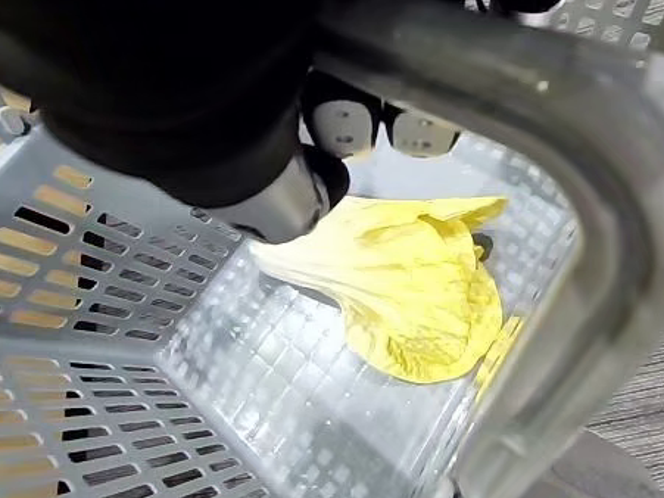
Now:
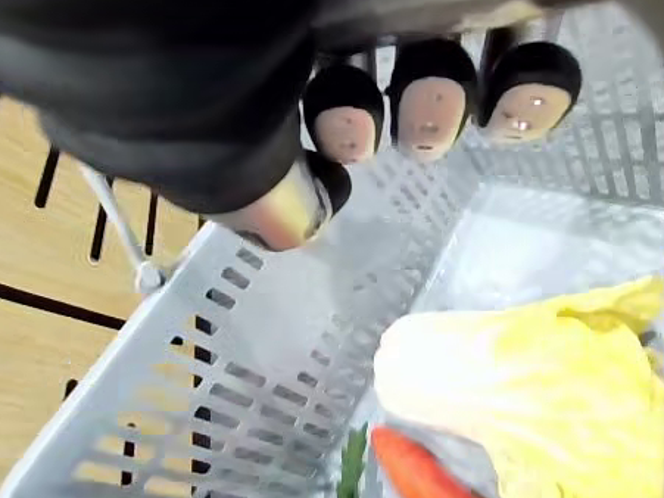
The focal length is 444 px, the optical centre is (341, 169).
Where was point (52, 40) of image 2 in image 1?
on the gripper
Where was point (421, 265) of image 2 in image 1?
hidden
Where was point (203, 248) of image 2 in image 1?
hidden
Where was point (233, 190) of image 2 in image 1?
on the gripper
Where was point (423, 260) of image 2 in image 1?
hidden
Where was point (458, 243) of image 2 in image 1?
hidden
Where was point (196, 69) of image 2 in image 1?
on the gripper
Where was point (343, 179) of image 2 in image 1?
on the gripper
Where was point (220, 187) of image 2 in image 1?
on the gripper
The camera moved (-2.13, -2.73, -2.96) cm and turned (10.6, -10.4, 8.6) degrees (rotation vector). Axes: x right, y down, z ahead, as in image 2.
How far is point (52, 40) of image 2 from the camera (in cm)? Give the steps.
Same point in image 1: it moves with the camera, so can't triangulate
Depth by eye ≈ 4.9 cm
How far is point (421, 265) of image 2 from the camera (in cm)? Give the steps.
Same point in image 1: hidden, so can't triangulate
Depth by eye ≈ 33.6 cm
